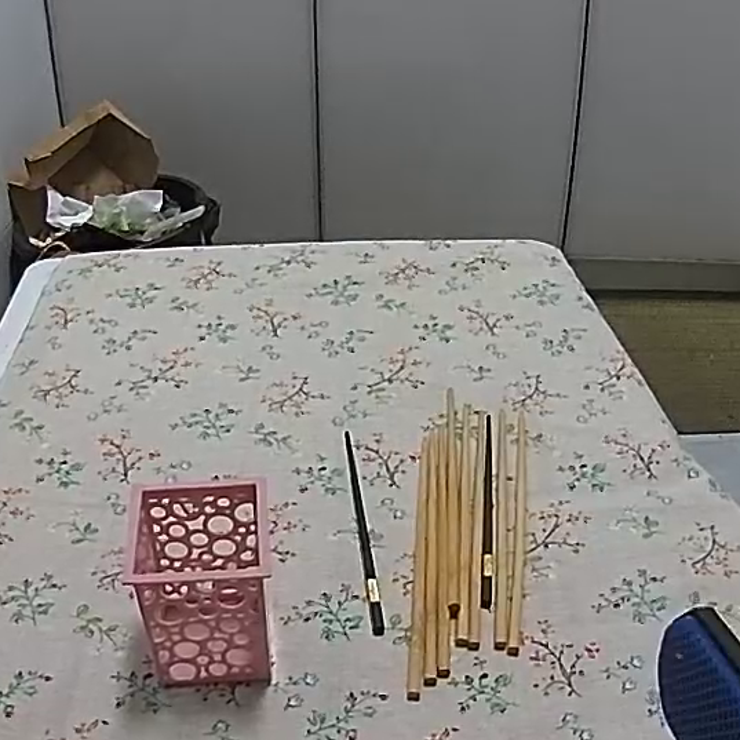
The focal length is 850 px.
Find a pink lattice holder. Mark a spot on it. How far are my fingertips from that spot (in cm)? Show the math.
Where the fingertips would meet: at (317, 606), depth ≈ 13.1 cm
Pink lattice holder: at (193, 626), depth ≈ 45.1 cm
Forward = object depth - fingertip depth = 45.1 - 13.1 = 32.0 cm
Right of the fingertips ≈ -6.9 cm
Down from the fingertips ≈ 9.8 cm
Straight-line distance = √(forward² + right² + down²) = √(32.0² + (-6.9)² + 9.8²) = 34.2 cm
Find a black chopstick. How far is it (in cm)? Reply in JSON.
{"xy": [346, 433], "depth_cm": 67.3}
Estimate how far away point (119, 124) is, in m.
1.109
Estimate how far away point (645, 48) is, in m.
1.156
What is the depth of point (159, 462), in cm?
64.8
